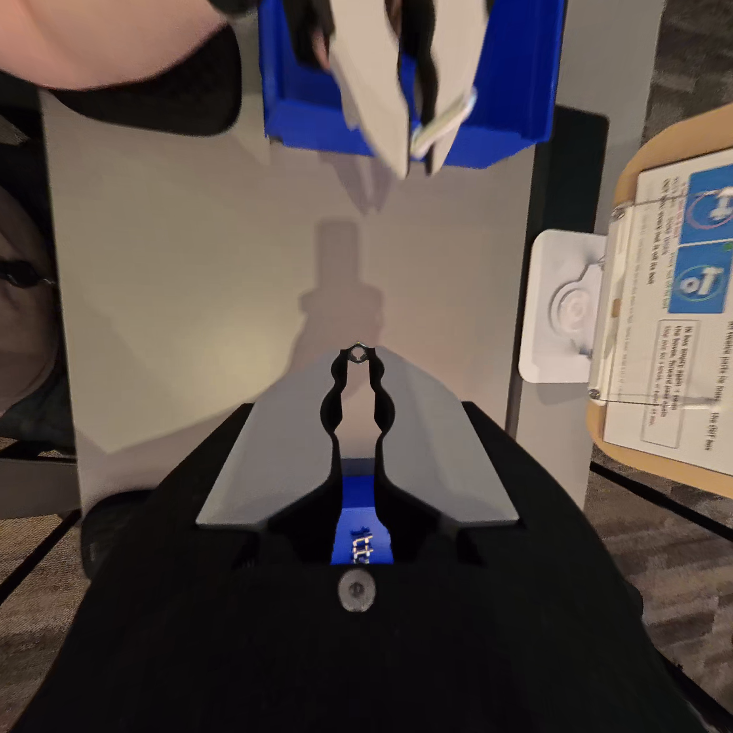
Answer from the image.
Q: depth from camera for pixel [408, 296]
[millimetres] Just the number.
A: 438
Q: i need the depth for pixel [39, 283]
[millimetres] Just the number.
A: 388
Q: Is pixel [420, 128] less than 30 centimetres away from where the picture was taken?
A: yes
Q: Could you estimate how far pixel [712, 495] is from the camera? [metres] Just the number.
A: 1.756
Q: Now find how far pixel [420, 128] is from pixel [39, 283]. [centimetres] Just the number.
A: 49.3
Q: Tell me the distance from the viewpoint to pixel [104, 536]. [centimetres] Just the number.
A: 37.3
